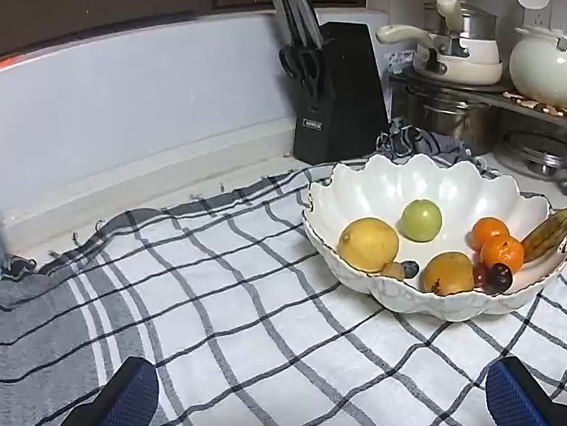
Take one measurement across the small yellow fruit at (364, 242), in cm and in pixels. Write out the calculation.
Physical span ≈ 5.7 cm
Opposite edges: (343, 231), (394, 257)
Span in pixels = √((394 - 343)² + (257 - 231)²) = 57 px
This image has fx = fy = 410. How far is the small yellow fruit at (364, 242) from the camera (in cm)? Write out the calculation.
Distance from the camera = focal length · physical span / span in pixels = 410 · 5.7 / 57 = 41.0 cm
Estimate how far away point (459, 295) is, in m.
0.300
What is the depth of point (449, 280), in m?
0.358
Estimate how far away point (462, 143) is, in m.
0.697
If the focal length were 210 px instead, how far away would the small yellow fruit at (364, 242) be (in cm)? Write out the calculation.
Distance from the camera = focal length · physical span / span in pixels = 210 · 5.7 / 57 = 21.0 cm
